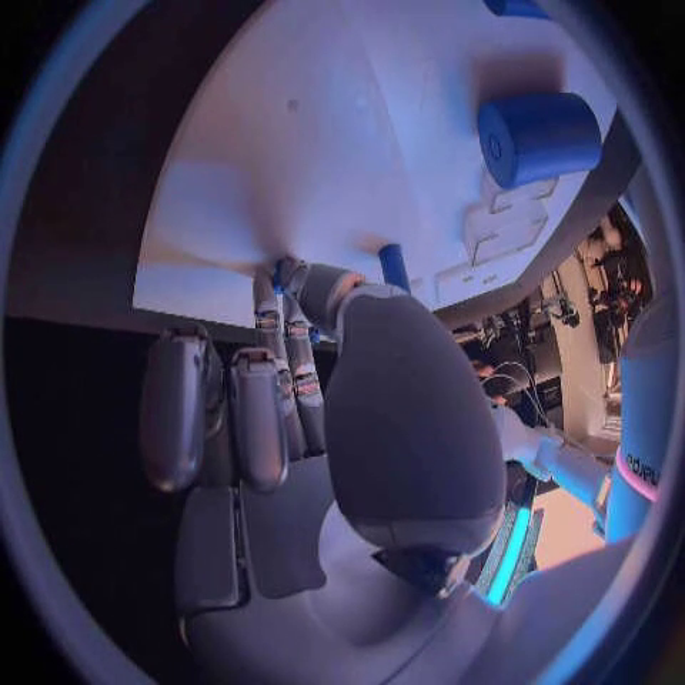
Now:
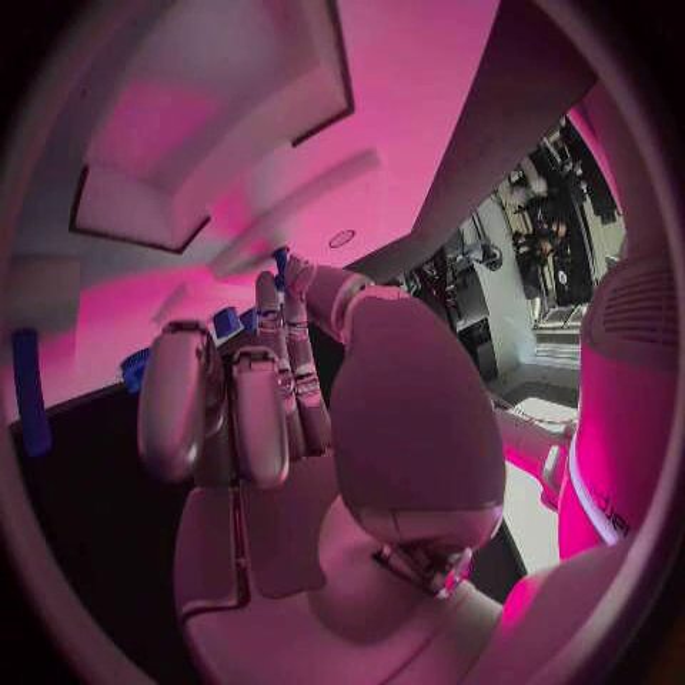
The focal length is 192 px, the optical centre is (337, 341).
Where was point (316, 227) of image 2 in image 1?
[485, 270]
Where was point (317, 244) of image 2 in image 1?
[478, 279]
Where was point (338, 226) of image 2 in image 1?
[491, 272]
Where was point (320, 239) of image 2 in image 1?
[481, 276]
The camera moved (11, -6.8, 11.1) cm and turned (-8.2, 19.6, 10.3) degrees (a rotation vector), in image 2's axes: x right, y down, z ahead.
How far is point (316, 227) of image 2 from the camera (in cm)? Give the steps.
Match in image 1: (485, 270)
Lens distortion: too large to triangulate
Depth by eye ≈ 12.0 cm
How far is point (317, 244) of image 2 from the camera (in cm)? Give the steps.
Match in image 1: (478, 279)
Lens distortion: too large to triangulate
Depth by eye ≈ 14.3 cm
